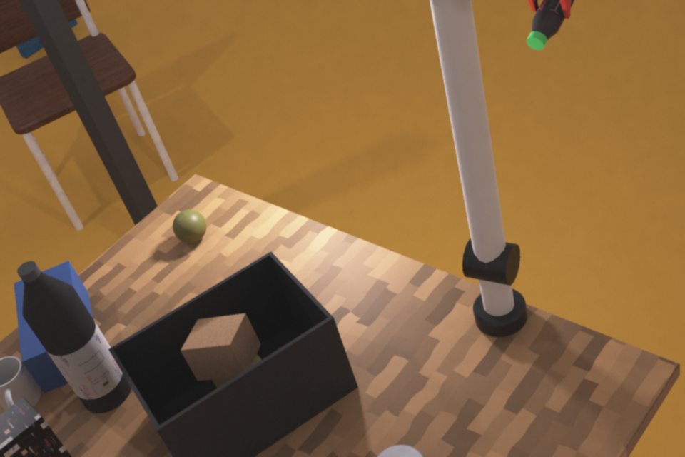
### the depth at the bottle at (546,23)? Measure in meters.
That's 1.46 metres.

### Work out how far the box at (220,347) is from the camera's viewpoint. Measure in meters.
I'd estimate 1.37 metres.

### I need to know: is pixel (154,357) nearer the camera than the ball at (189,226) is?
yes

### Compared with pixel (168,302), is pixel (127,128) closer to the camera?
no

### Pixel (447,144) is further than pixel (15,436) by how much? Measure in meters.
Looks like 1.93 metres.

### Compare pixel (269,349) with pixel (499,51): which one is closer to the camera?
Pixel (269,349).

